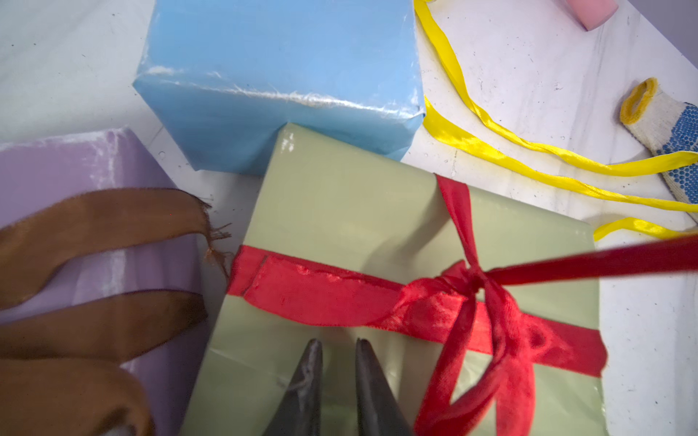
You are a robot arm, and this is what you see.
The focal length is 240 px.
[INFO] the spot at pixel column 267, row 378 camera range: 0.090 metres
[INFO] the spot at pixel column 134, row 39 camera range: 0.190 metres
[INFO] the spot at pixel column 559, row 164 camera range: 0.222 metres
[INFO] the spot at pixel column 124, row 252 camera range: 0.085 metres
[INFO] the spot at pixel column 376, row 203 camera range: 0.116 metres
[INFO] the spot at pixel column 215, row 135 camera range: 0.129 metres
